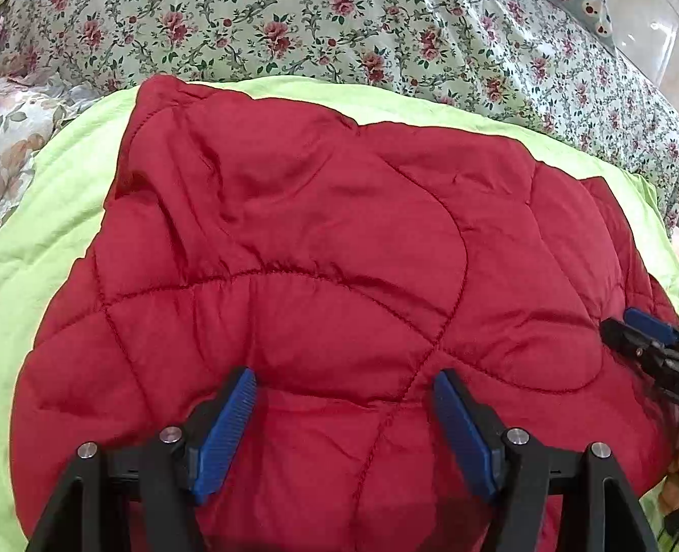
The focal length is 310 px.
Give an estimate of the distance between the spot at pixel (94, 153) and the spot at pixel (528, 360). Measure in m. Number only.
0.427
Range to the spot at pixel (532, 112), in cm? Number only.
43.4
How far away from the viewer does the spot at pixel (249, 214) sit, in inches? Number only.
5.0
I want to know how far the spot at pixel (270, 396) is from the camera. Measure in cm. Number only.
10.6
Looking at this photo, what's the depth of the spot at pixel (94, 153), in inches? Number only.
10.2
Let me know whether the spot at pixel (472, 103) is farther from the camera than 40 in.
no
